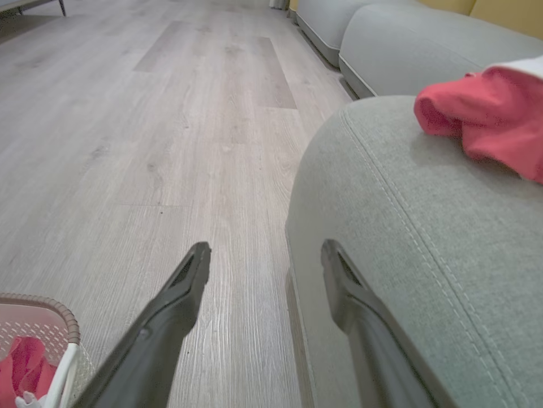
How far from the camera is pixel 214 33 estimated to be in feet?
6.904

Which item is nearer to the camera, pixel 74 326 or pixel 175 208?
pixel 74 326

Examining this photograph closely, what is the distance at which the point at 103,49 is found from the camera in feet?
5.104

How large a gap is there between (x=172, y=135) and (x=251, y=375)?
767mm

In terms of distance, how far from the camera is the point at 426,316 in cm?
17.7

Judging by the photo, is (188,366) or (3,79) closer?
(188,366)

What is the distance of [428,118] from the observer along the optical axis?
0.246 meters

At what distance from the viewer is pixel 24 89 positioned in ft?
3.535

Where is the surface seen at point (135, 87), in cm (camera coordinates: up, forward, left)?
(50.0, 119.4, 58.6)

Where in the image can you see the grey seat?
(438, 272)

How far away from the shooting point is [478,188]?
0.216 meters

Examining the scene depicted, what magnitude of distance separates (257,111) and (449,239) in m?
1.044

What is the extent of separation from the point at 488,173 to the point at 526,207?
39mm

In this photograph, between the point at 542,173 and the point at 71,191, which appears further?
the point at 71,191

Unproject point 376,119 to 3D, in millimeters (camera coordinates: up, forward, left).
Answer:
(95, 324, -119)

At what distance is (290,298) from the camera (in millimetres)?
538

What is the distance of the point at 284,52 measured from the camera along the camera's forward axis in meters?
1.880

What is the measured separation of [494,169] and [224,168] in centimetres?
68.2
